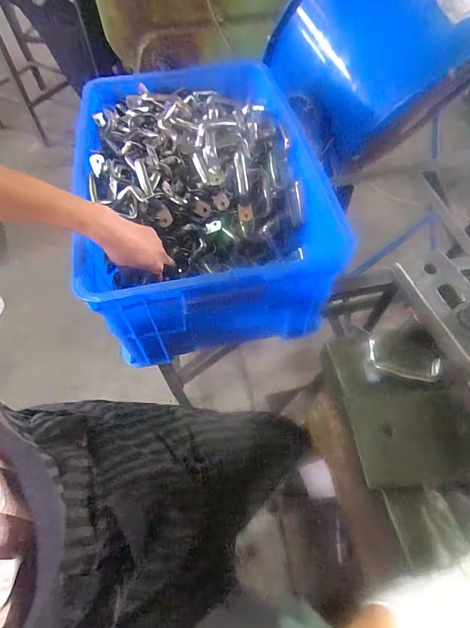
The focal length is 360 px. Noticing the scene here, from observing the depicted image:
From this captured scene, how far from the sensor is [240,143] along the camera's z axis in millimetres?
572

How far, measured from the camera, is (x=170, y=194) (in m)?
0.548

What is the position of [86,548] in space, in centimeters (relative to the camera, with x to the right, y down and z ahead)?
(-13.4, 21.2, 32.6)

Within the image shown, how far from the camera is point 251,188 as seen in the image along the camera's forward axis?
23.24 inches

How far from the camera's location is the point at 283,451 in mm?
598

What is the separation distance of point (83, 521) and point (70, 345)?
3.164 feet

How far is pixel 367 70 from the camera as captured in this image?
3.353ft

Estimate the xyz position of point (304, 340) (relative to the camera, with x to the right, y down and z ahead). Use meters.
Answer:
(0.235, 0.089, 1.211)

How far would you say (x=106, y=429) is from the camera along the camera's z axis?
0.432 m

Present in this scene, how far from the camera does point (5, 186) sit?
0.363m

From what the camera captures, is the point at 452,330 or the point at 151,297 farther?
the point at 151,297

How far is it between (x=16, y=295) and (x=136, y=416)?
100.6 centimetres

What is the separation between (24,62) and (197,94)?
1878 millimetres

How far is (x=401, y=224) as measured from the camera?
5.700 ft

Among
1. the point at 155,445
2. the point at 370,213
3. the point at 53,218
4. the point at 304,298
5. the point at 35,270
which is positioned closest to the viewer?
the point at 53,218

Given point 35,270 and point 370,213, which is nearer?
point 35,270

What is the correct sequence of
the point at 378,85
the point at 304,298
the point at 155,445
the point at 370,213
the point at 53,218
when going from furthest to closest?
1. the point at 370,213
2. the point at 378,85
3. the point at 304,298
4. the point at 155,445
5. the point at 53,218

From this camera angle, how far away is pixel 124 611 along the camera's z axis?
1.158 ft

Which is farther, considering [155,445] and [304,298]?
[304,298]

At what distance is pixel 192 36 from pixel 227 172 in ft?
3.360

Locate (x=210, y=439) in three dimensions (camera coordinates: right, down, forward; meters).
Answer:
(-0.036, 0.182, 0.520)

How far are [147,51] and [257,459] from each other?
5.347 feet

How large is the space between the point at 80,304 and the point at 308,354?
0.795 meters
